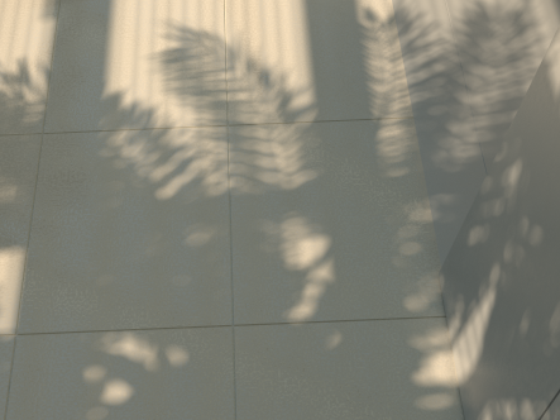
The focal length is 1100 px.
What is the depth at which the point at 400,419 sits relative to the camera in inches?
151

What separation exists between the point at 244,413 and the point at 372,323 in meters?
0.62

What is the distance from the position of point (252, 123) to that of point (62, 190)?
89cm

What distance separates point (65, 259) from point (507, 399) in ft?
6.10

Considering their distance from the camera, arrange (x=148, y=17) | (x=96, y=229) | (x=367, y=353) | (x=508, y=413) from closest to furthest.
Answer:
(x=508, y=413) → (x=367, y=353) → (x=96, y=229) → (x=148, y=17)

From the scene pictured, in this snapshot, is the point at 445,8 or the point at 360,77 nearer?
the point at 360,77

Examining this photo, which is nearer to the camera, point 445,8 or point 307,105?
point 307,105

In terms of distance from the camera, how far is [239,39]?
211 inches

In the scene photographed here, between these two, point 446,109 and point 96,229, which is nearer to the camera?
point 96,229

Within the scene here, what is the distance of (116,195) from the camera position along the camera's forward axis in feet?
15.2

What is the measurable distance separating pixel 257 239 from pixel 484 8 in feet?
6.13

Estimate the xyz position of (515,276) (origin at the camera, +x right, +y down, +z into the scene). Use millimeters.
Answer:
(754, 216, 3560)

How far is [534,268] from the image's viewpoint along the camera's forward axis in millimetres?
3425

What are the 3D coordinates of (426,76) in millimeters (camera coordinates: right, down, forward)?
(668, -601, 5152)

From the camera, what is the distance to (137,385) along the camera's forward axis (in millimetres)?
3943

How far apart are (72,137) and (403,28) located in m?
1.68

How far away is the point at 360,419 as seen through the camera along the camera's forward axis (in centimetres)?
383

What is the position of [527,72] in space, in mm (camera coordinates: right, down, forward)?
(1128, -617, 5158)

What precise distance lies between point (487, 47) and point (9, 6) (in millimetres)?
2344

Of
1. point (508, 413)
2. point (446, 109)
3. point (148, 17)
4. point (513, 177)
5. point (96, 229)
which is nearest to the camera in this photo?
point (508, 413)

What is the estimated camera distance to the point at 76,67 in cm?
523

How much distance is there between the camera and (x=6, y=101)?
199 inches

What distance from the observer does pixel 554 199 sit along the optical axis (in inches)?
132
